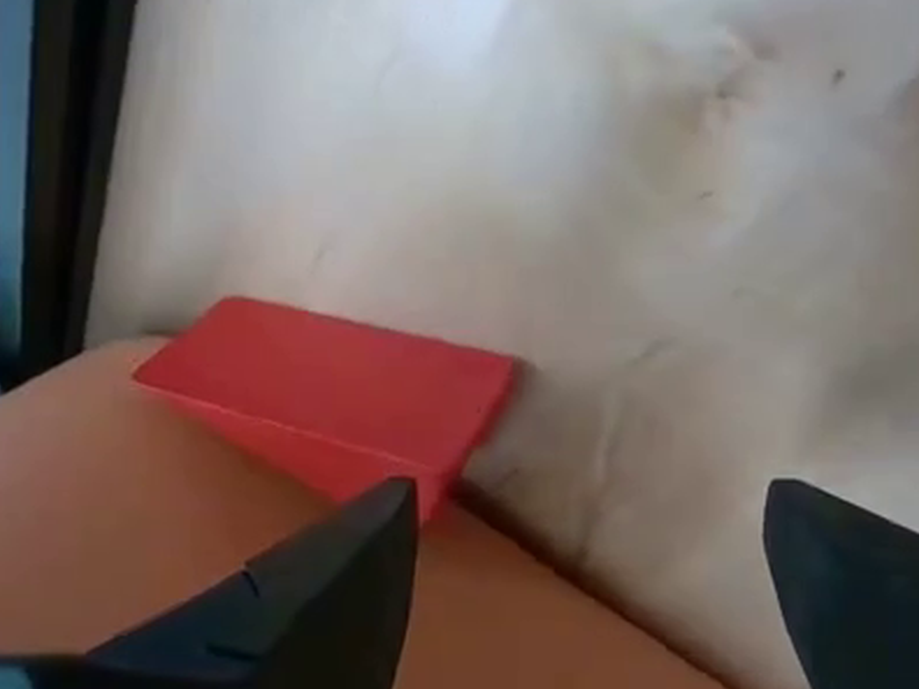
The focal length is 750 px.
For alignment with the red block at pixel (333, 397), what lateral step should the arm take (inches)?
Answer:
Left by 1.7 inches
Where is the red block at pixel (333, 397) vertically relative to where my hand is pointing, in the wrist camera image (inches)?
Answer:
Up by 0.4 inches
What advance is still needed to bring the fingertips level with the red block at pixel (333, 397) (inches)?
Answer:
1.0 inches
